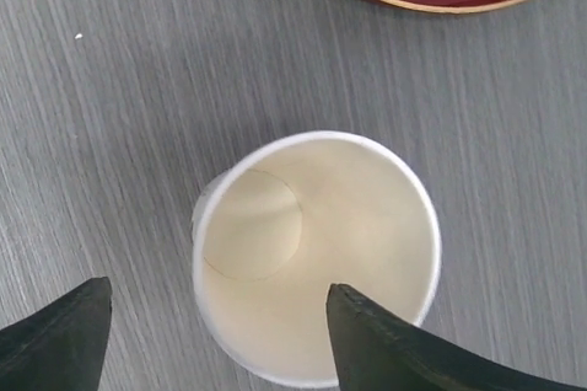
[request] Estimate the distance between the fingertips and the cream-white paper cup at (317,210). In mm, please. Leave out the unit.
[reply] 112
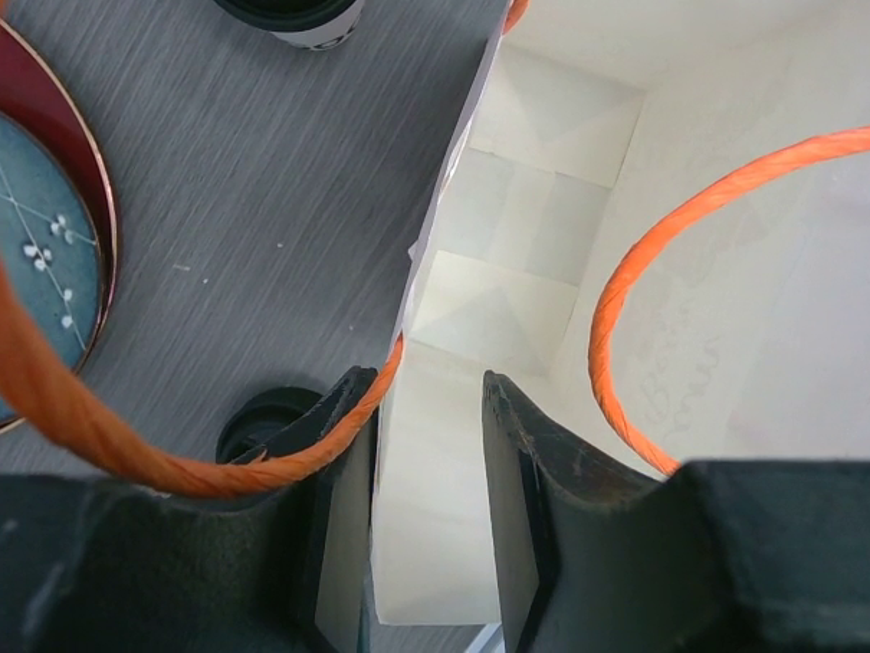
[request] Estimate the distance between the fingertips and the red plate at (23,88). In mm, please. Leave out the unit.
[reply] 348
